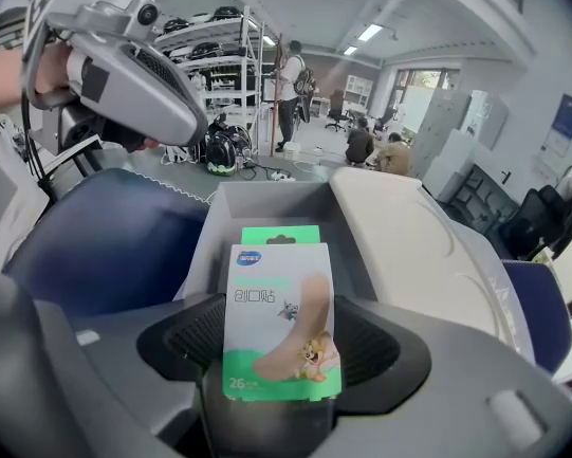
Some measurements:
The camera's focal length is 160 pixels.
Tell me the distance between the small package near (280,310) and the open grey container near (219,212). 0.109 m
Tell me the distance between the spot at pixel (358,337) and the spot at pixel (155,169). 2.372 m
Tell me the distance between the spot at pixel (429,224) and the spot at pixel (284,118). 2.558 m
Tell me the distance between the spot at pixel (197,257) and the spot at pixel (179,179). 1.830 m
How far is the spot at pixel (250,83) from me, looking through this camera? 1.860 m
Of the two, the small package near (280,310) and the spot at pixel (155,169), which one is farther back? the spot at pixel (155,169)
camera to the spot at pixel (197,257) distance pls 0.101 m
